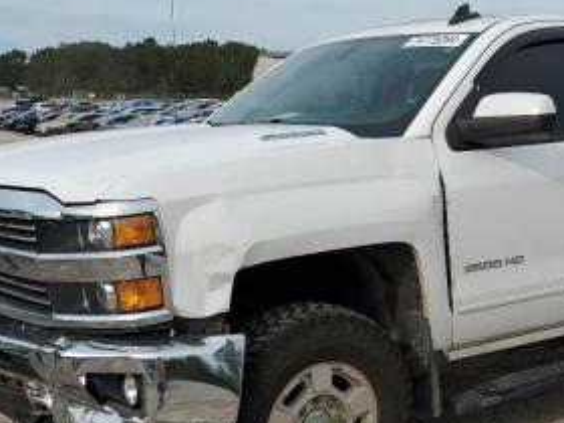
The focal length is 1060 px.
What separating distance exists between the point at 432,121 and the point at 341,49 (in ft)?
3.77

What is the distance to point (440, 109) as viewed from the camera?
4.22 m

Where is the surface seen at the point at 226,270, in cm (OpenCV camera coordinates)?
(-18, 20, 357)

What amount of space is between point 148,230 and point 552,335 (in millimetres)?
1987

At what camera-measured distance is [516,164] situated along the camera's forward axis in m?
4.30

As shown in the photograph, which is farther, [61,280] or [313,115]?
[313,115]

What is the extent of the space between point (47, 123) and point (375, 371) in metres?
55.9

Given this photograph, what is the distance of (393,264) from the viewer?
413 cm

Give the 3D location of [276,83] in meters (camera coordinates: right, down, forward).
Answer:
(-0.02, -0.63, 5.28)

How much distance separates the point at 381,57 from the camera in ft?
15.8

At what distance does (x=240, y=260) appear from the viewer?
11.8 feet

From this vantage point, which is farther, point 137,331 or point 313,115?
point 313,115

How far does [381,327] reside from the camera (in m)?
4.13

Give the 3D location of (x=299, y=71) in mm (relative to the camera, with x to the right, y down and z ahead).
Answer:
(89, -687, 5267)

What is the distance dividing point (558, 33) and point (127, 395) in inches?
100

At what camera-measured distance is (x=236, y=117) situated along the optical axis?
5.05 metres

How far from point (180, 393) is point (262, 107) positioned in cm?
191

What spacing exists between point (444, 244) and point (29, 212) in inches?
60.4

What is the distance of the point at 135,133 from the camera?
181 inches

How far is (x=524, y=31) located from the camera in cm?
460

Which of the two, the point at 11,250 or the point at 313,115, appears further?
the point at 313,115
